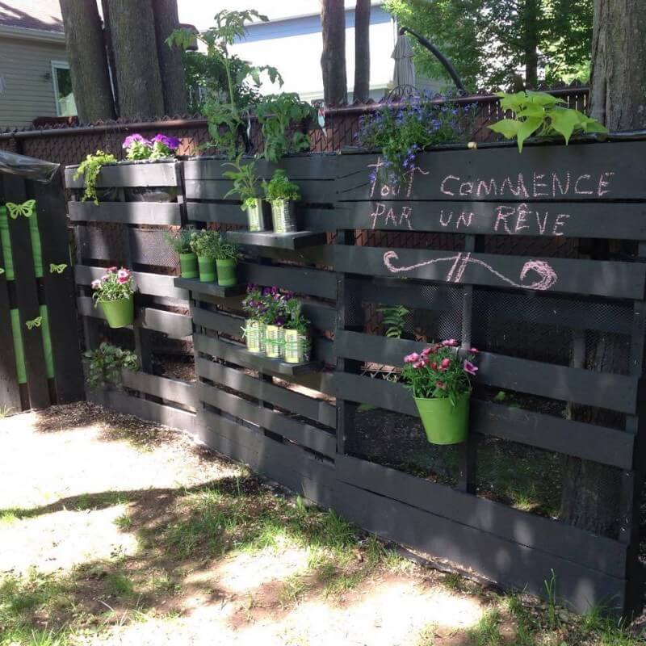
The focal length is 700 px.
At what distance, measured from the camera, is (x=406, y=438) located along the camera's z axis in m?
3.88

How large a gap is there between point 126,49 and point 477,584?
686 centimetres

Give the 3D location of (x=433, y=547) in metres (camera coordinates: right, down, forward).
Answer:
(0.54, 1.09, 3.40)

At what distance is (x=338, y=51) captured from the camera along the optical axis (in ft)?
41.1

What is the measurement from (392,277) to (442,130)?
2.37ft

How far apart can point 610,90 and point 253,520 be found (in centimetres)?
276

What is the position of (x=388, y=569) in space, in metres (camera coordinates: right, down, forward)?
(0.31, 1.18, 3.33)

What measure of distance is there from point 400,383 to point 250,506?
49.5 inches

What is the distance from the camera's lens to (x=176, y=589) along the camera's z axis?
10.7ft

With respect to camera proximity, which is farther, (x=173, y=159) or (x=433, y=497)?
(x=173, y=159)

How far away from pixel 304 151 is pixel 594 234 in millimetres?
2132

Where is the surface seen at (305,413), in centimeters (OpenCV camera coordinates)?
(-10, 52, 400)

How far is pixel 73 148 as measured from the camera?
741 cm

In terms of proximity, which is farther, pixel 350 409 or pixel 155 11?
pixel 155 11

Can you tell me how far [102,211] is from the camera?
5430 mm

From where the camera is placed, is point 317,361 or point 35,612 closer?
point 35,612

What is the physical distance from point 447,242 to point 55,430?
3.29 meters

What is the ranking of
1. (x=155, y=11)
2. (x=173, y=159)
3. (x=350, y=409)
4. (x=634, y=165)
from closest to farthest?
(x=634, y=165)
(x=350, y=409)
(x=173, y=159)
(x=155, y=11)

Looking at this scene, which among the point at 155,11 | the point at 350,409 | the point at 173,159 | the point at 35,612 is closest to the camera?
the point at 35,612

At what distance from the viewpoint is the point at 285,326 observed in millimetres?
3900

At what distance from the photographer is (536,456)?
167 inches

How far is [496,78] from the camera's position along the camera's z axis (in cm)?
1191

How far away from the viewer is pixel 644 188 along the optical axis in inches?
97.2
